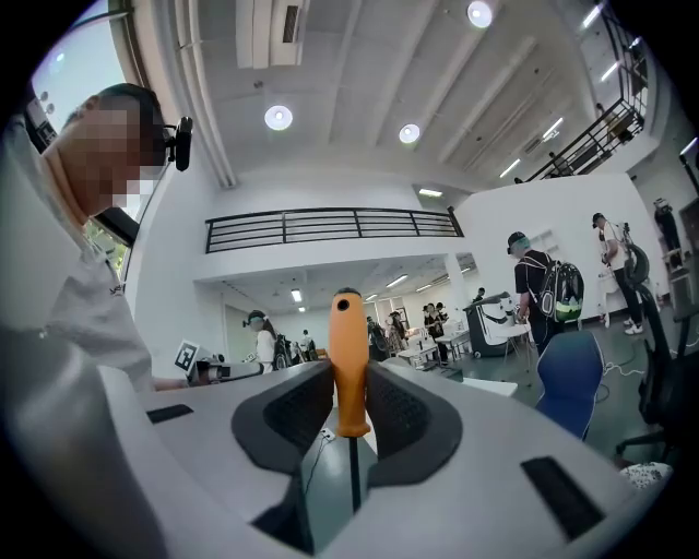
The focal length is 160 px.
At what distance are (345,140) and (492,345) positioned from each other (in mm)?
6016

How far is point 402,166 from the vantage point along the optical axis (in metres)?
4.231

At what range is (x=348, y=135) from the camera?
3.791 m

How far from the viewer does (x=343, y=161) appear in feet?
12.418

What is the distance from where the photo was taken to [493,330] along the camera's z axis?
225.5cm

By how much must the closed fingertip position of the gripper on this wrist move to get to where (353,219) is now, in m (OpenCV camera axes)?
(0.066, -1.339, 3.270)

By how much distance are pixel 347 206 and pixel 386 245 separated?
1294 mm

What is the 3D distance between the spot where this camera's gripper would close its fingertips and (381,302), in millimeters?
7062

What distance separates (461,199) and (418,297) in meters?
4.848

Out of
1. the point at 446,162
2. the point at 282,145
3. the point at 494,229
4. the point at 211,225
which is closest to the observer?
the point at 211,225

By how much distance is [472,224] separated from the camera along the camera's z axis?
3539 mm

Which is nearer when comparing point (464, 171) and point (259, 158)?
point (259, 158)

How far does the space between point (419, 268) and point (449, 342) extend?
277.1 centimetres

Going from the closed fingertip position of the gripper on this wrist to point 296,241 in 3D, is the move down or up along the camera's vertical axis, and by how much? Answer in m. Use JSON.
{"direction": "up", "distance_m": 0.765}

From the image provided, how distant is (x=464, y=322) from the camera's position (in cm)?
317.4

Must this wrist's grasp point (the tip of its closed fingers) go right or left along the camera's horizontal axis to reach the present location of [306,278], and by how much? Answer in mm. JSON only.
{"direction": "left", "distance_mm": 984}

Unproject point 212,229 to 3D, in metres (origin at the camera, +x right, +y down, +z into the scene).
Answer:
(-2.710, -0.999, 2.612)

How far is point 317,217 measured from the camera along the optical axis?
3.182 meters

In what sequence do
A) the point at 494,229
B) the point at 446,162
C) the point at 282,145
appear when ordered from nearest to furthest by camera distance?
the point at 494,229, the point at 282,145, the point at 446,162

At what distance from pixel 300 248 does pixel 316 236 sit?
51.1cm

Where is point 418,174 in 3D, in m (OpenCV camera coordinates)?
(2.073, -3.239, 4.302)

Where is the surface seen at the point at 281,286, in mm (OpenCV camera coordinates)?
(-1798, 155, 4098)

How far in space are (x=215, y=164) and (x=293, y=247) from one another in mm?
2517

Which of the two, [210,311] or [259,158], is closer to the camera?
[210,311]

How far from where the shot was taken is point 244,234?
9.069 ft

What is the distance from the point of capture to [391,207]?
3.877m

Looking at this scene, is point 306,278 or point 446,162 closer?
point 306,278
